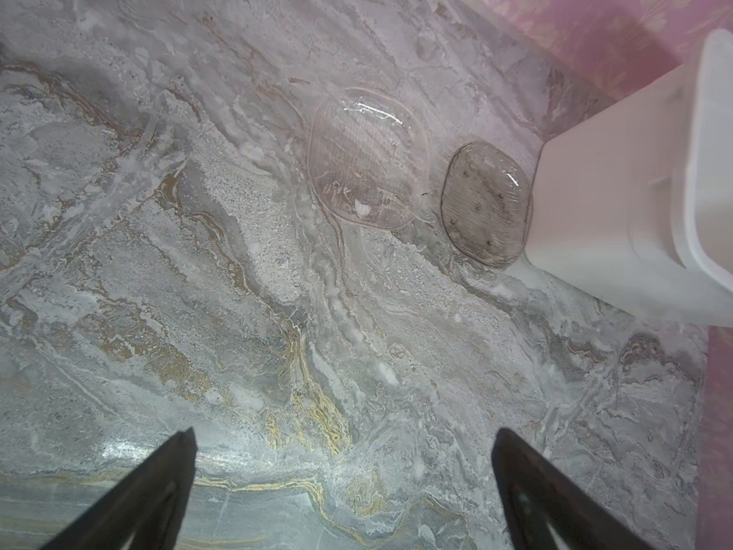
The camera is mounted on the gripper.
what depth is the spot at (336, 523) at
I'd say 0.327 metres.
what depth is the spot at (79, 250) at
I'd say 0.245 metres.
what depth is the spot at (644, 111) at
I'd say 0.343 metres.
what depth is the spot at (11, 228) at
I'd say 0.227 metres.
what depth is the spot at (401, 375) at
I'd say 0.365 metres.
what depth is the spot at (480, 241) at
I'd say 0.420 metres.
